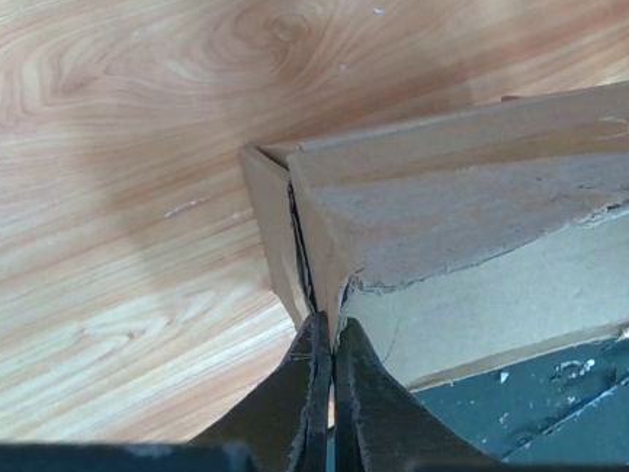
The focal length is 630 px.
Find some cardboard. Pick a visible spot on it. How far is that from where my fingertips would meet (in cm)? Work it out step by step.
Where the fingertips would meet: pixel (331, 328), depth: about 14.9 cm
Cardboard: pixel (483, 227), depth: about 12.2 cm
Ahead = object depth - fingertip depth = 12.2 - 14.9 = -2.7 cm
Right of the fingertips: about 3.0 cm
Down from the fingertips: about -2.3 cm
Total distance = sqrt(ahead^2 + right^2 + down^2) = sqrt((-2.7)^2 + 3.0^2 + (-2.3)^2) = 4.6 cm
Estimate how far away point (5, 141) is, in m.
0.21
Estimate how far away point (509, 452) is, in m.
0.32
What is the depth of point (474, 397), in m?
0.31
